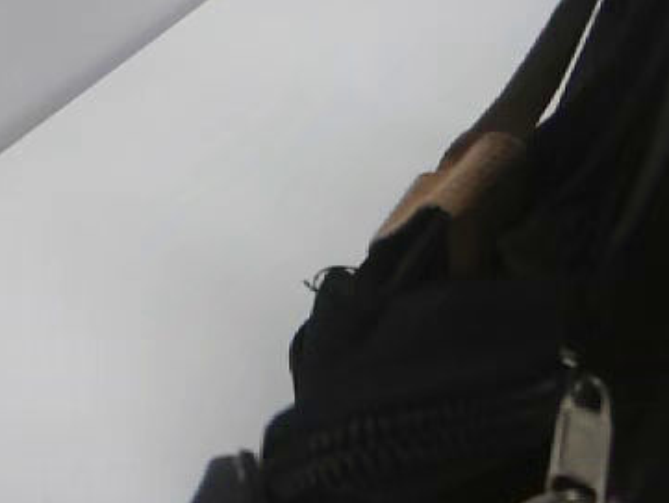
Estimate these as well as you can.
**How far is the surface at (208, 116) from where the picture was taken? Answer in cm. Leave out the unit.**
49.7

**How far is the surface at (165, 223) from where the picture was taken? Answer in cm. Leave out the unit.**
45.0

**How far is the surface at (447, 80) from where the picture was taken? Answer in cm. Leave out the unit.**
48.3

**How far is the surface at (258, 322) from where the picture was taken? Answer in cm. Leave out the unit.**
40.2

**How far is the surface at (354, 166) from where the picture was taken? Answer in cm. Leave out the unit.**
45.6

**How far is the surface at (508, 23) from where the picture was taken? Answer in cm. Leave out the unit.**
50.1

